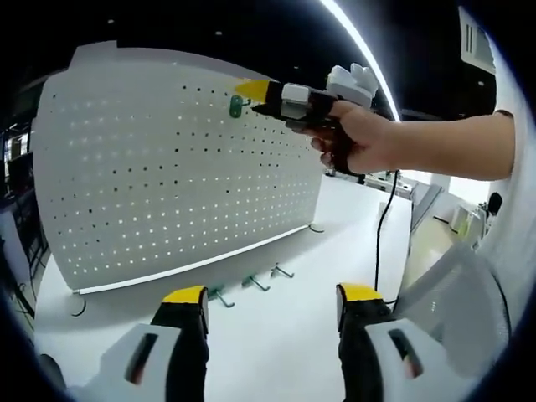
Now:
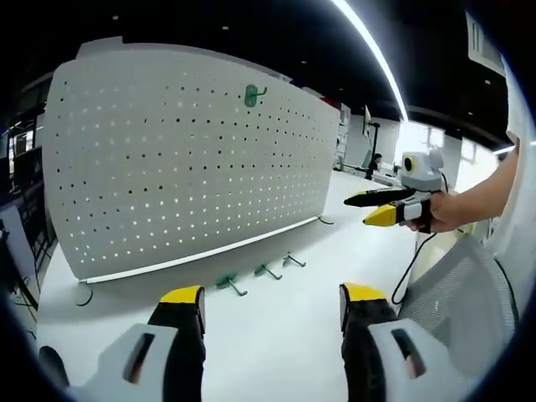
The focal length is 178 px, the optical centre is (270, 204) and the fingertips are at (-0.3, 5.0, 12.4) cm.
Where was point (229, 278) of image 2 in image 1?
[216, 290]
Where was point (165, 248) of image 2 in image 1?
[154, 260]
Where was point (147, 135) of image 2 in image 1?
[137, 148]
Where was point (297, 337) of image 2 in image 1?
[286, 346]
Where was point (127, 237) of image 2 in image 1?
[117, 249]
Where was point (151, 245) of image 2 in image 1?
[140, 257]
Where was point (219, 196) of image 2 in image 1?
[206, 208]
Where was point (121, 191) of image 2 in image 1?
[111, 204]
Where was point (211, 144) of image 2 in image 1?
[198, 156]
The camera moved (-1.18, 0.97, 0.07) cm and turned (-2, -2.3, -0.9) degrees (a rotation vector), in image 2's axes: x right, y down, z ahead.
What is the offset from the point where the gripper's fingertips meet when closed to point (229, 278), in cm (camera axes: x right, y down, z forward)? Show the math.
Match in image 1: (216, 290)
Lens distortion: too large to triangulate
Depth ≈ 27.8 cm
Right of the camera ≈ -7.0 cm
Down from the camera ≈ 12.6 cm
From the fingertips = (right, down, depth) − fingertips = (-7.0, 12.6, 27.8) − (-0.3, 5.0, 12.4) = (-6.7, 7.6, 15.4) cm
Between the fingers? no
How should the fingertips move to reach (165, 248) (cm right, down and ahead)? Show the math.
Match in image 1: (154, 260)
Lens distortion: too large to triangulate
Depth ≈ 27.2 cm
Right of the camera ≈ -18.9 cm
Down from the camera ≈ 7.8 cm
From the fingertips = (right, down, depth) − fingertips = (-18.9, 7.8, 27.2) − (-0.3, 5.0, 12.4) = (-18.6, 2.8, 14.8) cm
Between the fingers? no
